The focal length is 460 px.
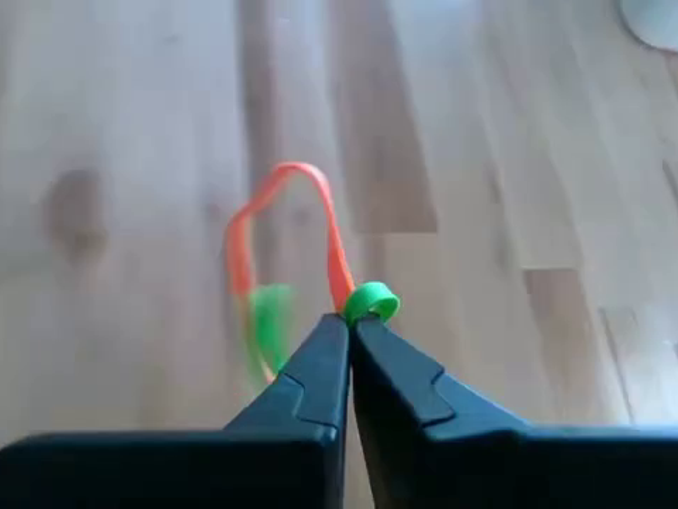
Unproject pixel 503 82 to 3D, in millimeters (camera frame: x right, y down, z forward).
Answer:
(93, -98, 266)

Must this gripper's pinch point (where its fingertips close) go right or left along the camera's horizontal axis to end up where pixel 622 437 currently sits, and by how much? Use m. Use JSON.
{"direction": "right", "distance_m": 0.018}

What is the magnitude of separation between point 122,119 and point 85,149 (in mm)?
19

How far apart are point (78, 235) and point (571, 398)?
0.721ft

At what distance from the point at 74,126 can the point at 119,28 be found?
0.05 meters

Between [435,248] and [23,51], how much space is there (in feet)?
0.61

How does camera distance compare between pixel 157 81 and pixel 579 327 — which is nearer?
pixel 157 81

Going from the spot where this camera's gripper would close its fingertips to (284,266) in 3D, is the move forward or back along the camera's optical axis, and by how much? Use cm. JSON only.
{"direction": "forward", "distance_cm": 7.1}

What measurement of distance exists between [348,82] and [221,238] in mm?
104

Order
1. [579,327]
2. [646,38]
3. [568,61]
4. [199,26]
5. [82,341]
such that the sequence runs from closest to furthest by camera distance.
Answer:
[82,341], [199,26], [579,327], [568,61], [646,38]

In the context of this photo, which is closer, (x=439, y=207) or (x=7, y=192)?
(x=7, y=192)

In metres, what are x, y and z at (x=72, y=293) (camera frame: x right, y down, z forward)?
(-0.090, 0.013, 0.148)

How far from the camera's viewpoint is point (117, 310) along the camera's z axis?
15.2 cm

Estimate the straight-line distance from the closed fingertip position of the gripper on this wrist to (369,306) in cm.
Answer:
1.0

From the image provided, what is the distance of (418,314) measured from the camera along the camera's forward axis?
0.650 ft

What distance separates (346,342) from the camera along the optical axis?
87 mm

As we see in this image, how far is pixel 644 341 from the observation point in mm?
246

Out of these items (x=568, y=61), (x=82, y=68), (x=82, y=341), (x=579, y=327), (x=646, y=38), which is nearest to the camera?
(x=82, y=341)

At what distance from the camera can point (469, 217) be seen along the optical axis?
0.23 m

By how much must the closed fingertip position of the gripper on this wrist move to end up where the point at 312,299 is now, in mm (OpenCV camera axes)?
(-14, -1, 72)

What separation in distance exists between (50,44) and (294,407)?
0.18 meters

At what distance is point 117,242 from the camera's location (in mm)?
159

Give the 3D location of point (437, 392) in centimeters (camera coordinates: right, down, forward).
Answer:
(1.4, 2.0, 6.8)

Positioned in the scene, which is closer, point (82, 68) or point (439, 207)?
point (82, 68)

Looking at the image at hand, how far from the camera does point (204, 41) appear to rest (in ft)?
0.65

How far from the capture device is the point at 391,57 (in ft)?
0.79

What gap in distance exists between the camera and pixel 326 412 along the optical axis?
0.200ft
